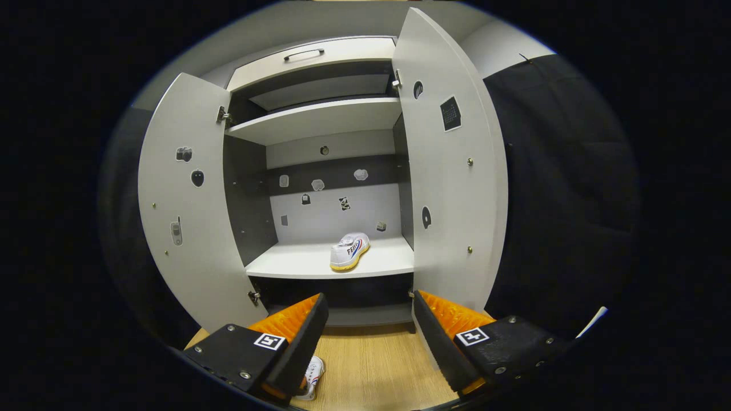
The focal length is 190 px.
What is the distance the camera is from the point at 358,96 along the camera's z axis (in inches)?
24.66

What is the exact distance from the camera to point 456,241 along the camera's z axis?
21.0 cm

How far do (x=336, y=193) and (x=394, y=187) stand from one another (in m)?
0.221

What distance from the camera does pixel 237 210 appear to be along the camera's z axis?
0.465m

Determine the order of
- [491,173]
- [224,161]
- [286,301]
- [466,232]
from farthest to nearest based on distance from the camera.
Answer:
[286,301] > [224,161] > [466,232] > [491,173]

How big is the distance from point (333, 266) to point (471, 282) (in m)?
0.362

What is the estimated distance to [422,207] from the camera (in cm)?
34.4

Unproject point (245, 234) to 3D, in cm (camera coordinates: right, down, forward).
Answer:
(-39.3, 8.9, 49.5)

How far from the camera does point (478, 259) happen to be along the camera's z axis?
156mm

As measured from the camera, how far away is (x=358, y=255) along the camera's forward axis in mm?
506

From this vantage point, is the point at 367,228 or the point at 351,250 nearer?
the point at 351,250

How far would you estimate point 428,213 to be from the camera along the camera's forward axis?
310 millimetres

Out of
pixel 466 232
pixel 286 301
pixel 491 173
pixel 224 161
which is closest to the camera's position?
pixel 491 173

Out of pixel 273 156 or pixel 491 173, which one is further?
pixel 273 156

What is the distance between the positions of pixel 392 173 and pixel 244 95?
0.667 m

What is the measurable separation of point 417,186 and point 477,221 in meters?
0.206

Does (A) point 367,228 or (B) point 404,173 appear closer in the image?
(B) point 404,173

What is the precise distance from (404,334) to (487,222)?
0.628m

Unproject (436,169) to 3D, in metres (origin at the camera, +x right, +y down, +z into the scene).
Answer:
(0.103, -0.069, 0.253)

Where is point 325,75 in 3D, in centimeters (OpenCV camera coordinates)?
(-13.3, -49.5, 42.9)

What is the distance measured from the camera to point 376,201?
2.259 feet

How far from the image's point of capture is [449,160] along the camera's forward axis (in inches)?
8.04

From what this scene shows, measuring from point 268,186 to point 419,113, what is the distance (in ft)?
2.083
